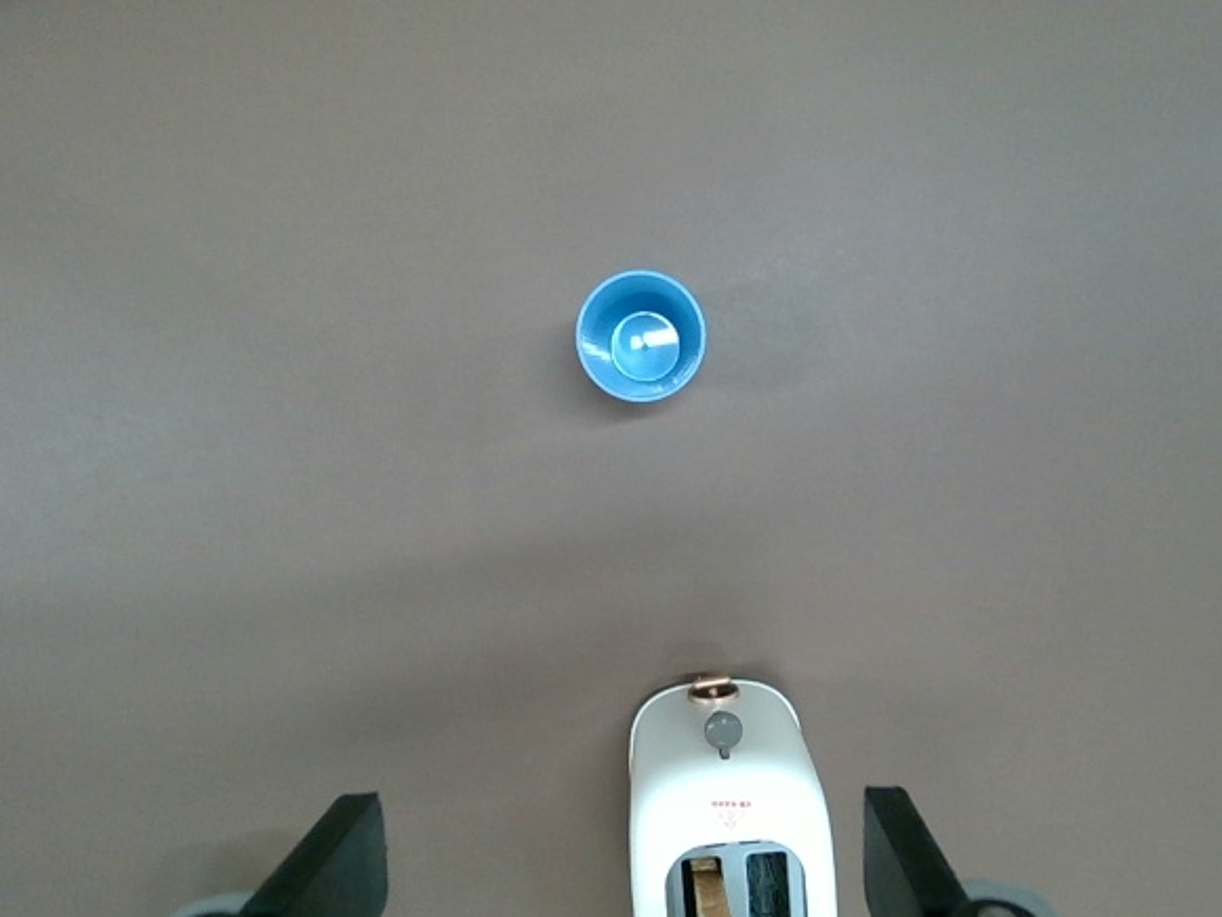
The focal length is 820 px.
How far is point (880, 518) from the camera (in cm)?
63.9
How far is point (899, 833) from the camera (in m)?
0.129
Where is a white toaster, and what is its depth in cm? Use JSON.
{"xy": [730, 831], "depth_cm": 50.7}
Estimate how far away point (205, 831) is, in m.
0.674
